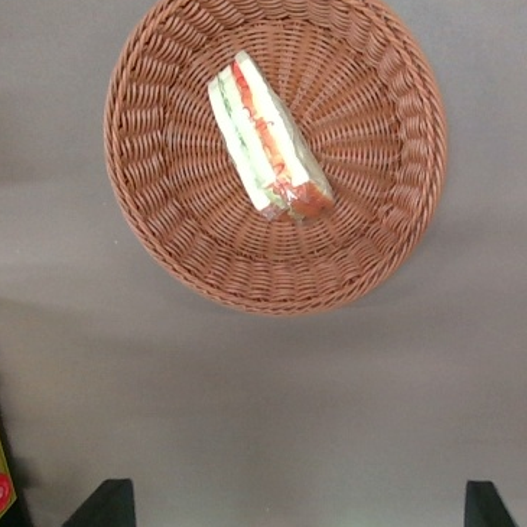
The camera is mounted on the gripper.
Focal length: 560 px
For alignment with the sandwich, the direction of travel is left.
Relative to the end effector, the basket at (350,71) falls on the right.
In the gripper's forward direction, the gap from the tips to the basket measures 36.4 centimetres.
The forward distance from the fingertips along the gripper's pointing direction to the sandwich is 27.2 centimetres.
